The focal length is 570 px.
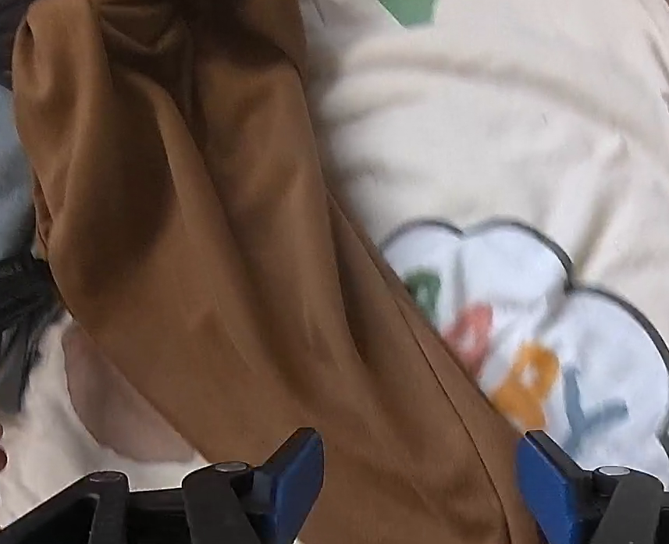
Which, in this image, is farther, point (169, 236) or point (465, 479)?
point (169, 236)

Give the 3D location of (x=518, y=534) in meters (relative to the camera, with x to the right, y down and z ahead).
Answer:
(0.068, 0.101, 0.201)

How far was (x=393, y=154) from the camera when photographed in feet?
1.002

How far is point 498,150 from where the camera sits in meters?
0.269

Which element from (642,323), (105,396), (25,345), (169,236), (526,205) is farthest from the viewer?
(25,345)

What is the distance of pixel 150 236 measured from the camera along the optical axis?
0.314 meters

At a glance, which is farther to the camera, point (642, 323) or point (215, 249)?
point (215, 249)

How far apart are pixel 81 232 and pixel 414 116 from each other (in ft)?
0.625

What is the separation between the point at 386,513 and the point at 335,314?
90 mm

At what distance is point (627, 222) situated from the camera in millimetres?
224

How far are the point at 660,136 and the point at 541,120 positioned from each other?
5.8 cm

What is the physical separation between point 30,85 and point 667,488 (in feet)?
1.320

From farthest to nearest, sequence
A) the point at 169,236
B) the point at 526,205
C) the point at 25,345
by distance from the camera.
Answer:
1. the point at 25,345
2. the point at 169,236
3. the point at 526,205

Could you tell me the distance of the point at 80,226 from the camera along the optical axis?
0.984 feet

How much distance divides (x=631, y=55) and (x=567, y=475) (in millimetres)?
223

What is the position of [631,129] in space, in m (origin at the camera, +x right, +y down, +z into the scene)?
(0.129, -0.065, 0.230)

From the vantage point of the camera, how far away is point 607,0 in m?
0.248

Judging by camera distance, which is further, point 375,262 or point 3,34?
point 3,34

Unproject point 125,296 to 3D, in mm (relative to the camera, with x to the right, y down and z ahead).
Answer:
(-119, 13, 316)

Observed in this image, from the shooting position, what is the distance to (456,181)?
0.913 ft

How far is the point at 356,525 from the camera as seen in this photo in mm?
244

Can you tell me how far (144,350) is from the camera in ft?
1.033

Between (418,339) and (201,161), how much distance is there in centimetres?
14.9
